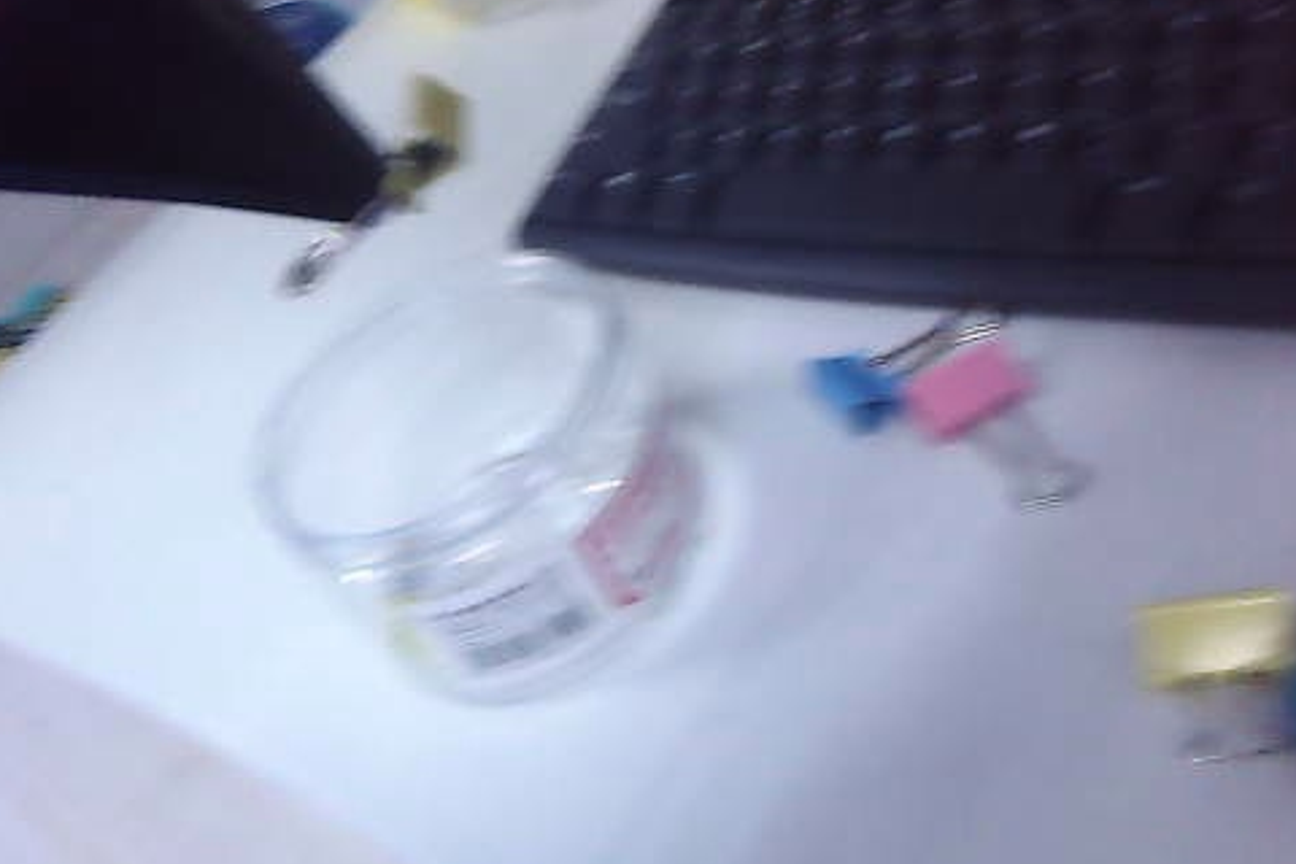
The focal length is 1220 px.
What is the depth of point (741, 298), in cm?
37.2
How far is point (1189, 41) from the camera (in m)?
0.310
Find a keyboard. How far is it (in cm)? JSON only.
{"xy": [1100, 114], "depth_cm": 31.2}
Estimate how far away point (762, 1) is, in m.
0.413
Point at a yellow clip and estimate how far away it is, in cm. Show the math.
Location: (1224, 635)
Endpoints: (1212, 595), (1225, 680)
Apparent span = sqrt((1225 - 1212)**2 + (680 - 595)**2) = 86 px
Actual span ~ 1.6 cm
Distance from the camera = focal length * actual span / apparent span = 1220 * 1.6 / 86 = 22.7 cm
